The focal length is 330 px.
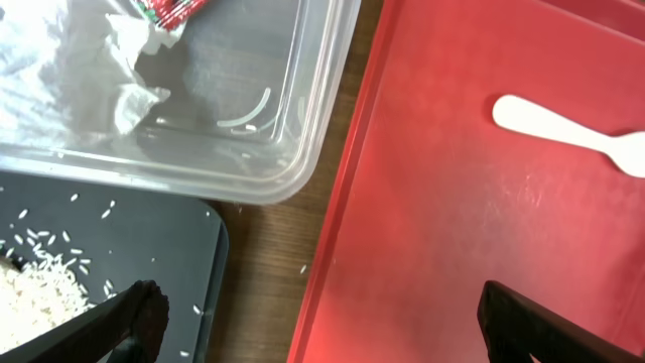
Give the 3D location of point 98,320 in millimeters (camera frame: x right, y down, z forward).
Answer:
(-48, 29, 69)

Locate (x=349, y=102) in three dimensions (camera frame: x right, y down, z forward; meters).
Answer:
(0.017, -0.052, 0.213)

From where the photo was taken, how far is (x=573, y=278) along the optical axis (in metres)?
0.27

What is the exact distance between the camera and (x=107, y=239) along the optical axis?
8.07 inches

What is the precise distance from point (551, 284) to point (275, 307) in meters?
0.23

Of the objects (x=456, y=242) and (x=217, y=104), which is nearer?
(x=217, y=104)

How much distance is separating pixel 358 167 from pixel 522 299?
152 mm

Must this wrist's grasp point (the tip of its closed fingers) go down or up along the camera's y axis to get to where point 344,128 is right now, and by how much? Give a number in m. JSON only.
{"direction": "up", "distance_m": 0.069}

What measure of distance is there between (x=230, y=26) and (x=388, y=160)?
130 mm

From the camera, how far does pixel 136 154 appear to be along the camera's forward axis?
19.1cm

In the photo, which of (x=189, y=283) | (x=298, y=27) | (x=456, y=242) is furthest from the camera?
(x=456, y=242)

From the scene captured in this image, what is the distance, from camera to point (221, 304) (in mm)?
229

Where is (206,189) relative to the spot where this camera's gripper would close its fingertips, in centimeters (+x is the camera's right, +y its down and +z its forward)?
(-7.1, -3.0, 10.4)

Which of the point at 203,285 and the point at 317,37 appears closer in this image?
the point at 317,37

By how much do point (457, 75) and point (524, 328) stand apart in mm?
186

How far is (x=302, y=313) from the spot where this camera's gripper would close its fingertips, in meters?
0.16

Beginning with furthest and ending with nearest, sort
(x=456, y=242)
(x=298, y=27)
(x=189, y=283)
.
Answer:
(x=456, y=242) → (x=189, y=283) → (x=298, y=27)

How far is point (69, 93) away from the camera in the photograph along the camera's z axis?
178mm

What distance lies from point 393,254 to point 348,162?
0.08 metres

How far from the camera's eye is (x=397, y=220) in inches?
9.24

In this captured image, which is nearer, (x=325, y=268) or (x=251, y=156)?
(x=251, y=156)

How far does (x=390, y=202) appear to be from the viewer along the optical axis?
0.23m

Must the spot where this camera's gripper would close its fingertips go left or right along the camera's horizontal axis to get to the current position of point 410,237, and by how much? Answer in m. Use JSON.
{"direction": "right", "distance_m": 0.065}

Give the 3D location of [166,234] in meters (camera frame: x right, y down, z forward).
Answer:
(-0.101, 0.034, 0.211)

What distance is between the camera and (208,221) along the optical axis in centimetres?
21.3

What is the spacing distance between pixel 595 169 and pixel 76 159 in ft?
1.16

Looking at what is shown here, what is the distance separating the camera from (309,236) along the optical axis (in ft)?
0.75
